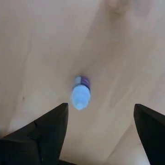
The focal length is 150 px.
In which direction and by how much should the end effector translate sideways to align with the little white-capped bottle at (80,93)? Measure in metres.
left: 0.016 m
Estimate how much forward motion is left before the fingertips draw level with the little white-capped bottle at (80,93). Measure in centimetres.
2.7 cm
